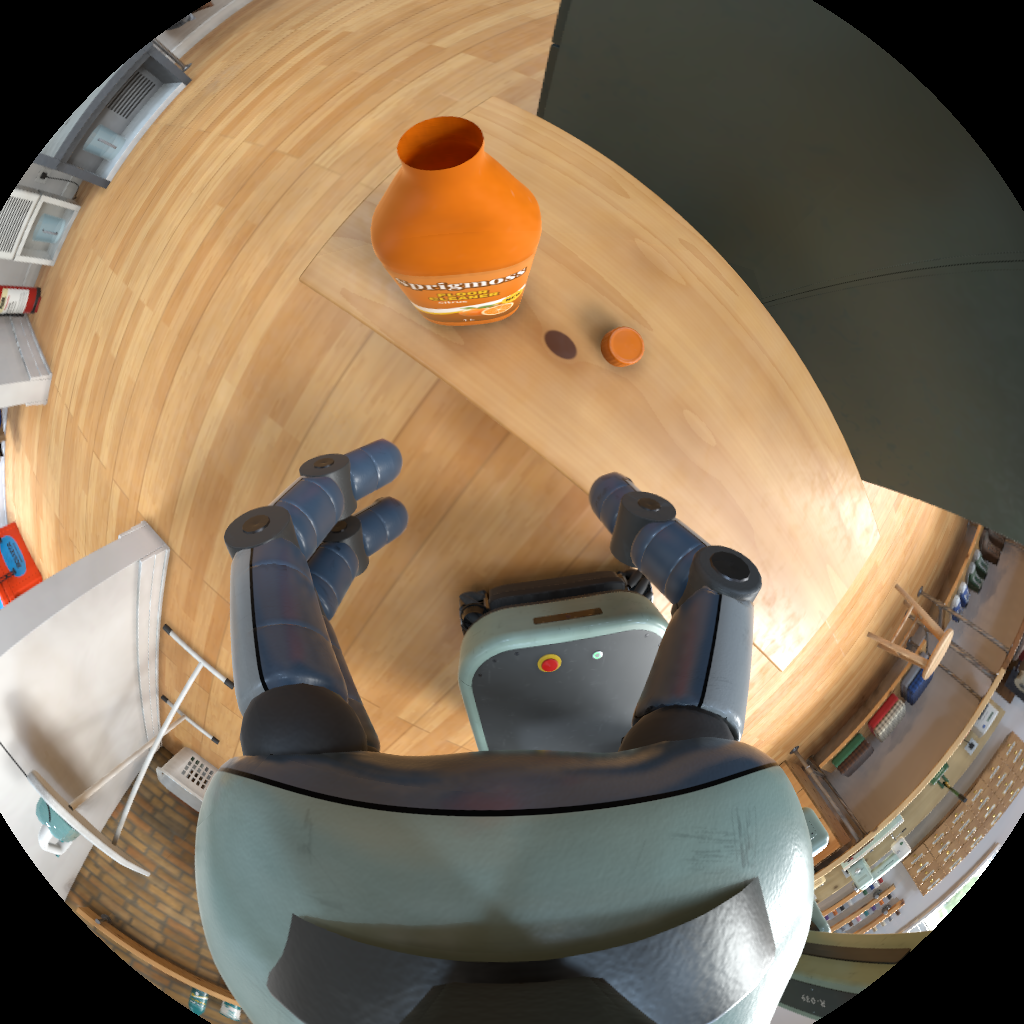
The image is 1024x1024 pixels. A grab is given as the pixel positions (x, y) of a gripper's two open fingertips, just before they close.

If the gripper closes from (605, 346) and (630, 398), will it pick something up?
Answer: No

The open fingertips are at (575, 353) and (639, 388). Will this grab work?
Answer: No

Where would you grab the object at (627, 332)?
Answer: [[606, 322], [630, 374]]

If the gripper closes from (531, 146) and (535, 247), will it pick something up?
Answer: No

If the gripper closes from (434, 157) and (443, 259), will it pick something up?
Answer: Yes

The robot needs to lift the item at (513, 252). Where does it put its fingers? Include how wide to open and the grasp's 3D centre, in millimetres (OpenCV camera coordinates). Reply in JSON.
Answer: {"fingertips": [[448, 158], [551, 189]], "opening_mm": 53, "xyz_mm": [-6, -158, 113]}

